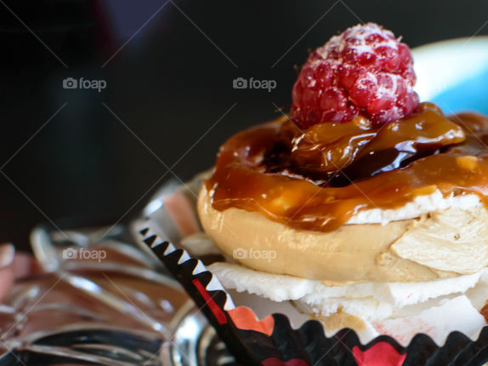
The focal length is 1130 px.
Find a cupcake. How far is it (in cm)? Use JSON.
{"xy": [366, 234], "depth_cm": 19.5}
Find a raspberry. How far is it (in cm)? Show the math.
Location: (356, 79)
Endpoints: (292, 100), (412, 60)
Size in pixels = sqrt((412 - 292)^2 + (100 - 60)^2) = 126 px
Physical size: about 2.3 cm
Distance from the camera = focal length * physical size / size in pixels = 1130 * 2.3 / 126 = 20.6 cm
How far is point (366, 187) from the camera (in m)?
0.195
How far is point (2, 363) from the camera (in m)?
0.218
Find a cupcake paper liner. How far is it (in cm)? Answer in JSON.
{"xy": [344, 348], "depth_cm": 20.3}
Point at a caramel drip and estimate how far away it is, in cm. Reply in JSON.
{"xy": [383, 169], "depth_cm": 20.0}
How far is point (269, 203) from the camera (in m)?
0.198
